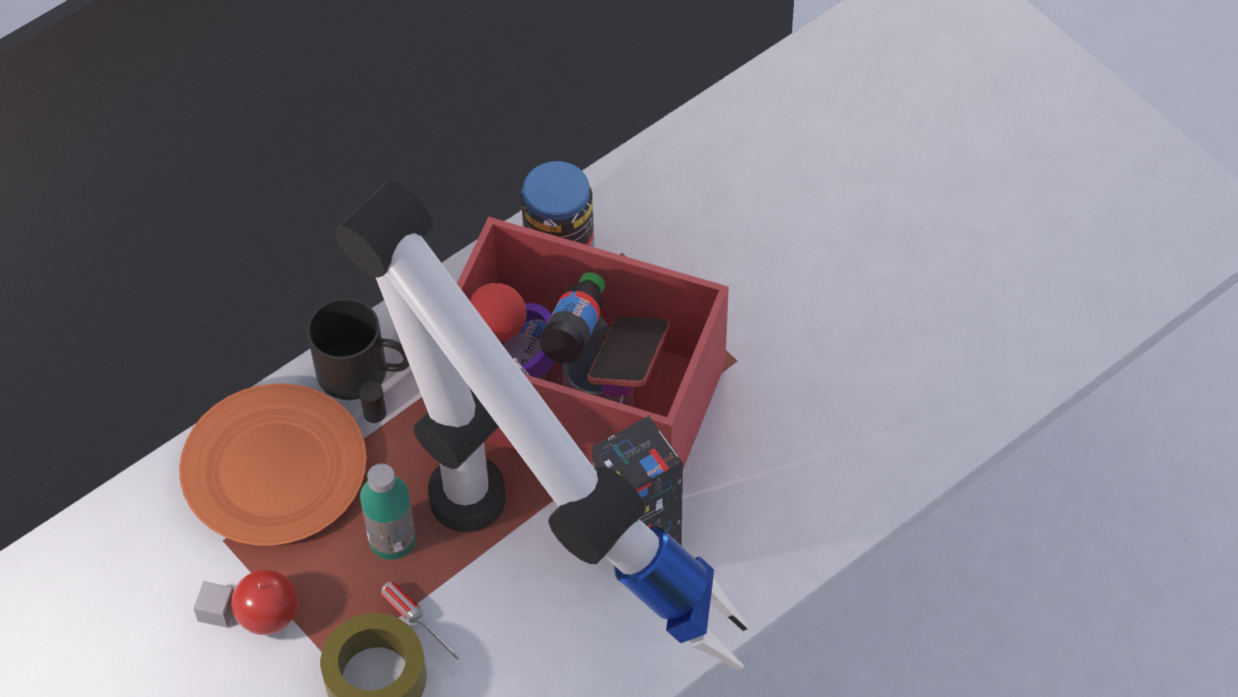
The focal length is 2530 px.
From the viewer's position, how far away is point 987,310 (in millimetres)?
3120

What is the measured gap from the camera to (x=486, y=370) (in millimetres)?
2568

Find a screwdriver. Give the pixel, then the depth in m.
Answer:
(408, 608), 2.884 m

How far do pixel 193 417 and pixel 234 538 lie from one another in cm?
70.8

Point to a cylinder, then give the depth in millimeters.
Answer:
(372, 402), 3003 millimeters

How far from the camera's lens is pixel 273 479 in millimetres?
2997

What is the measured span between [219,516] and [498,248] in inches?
17.99

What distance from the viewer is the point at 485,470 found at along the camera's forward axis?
9.572 ft

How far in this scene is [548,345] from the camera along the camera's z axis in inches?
114.46

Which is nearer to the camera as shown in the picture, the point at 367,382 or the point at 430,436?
the point at 430,436

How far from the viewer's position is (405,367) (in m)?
3.043

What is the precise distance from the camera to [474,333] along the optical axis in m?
2.572

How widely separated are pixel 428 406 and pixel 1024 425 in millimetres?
737

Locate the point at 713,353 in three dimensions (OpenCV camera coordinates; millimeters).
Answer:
(111, 6, 2969)

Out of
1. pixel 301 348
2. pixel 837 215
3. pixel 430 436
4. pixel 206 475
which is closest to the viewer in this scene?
pixel 430 436

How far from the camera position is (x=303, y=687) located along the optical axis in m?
2.856

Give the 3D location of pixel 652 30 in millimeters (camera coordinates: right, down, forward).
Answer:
(49, -468, 3723)

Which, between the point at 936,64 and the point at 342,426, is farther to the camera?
the point at 936,64

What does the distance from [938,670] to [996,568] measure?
20.0 centimetres
